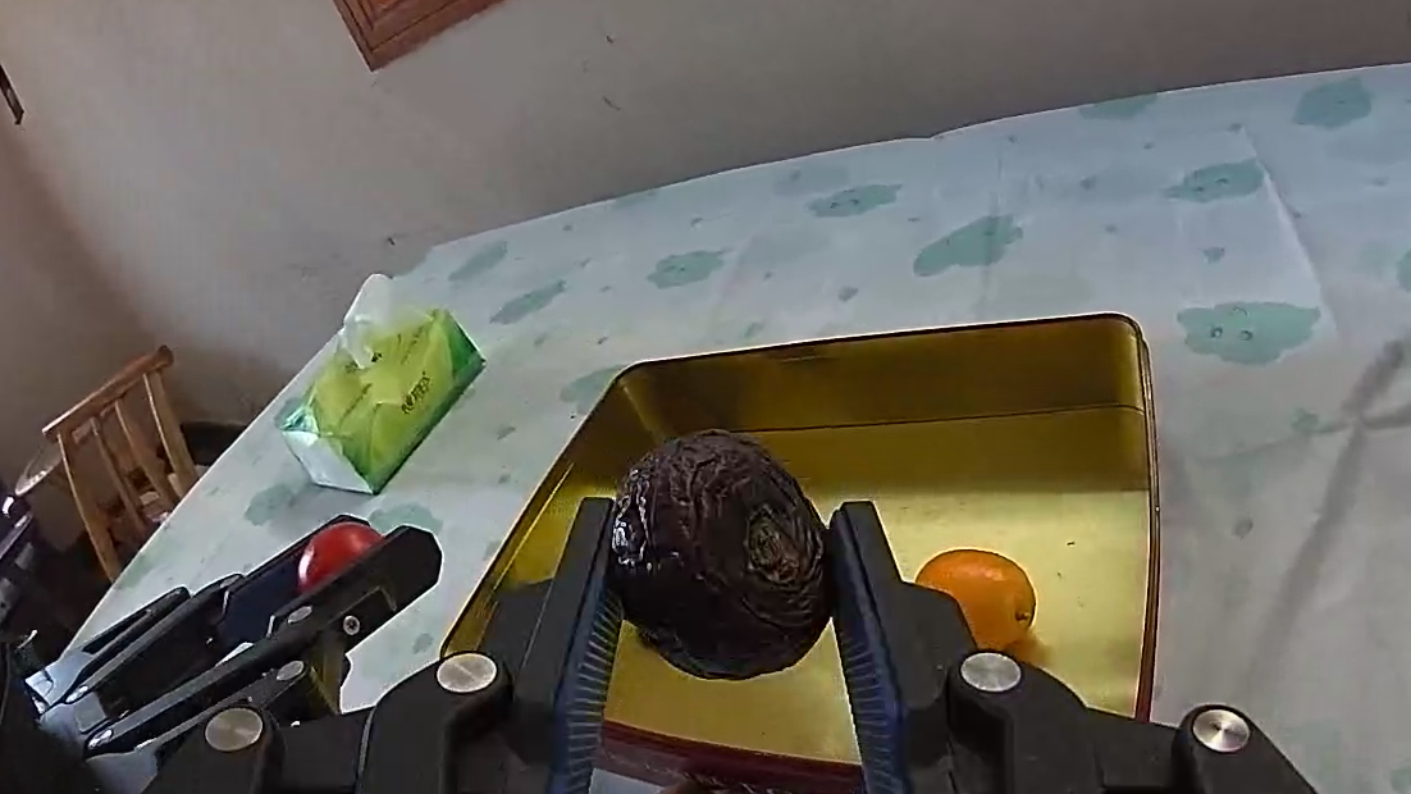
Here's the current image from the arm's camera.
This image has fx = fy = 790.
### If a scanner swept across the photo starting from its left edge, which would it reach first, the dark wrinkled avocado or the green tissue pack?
the green tissue pack

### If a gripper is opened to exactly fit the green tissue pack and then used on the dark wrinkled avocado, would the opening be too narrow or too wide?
too wide

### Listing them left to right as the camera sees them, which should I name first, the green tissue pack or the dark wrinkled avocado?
the green tissue pack

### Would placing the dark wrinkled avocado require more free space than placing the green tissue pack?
no

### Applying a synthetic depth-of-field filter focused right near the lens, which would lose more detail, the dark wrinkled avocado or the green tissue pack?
the green tissue pack

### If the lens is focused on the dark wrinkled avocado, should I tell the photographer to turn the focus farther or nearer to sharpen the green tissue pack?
farther

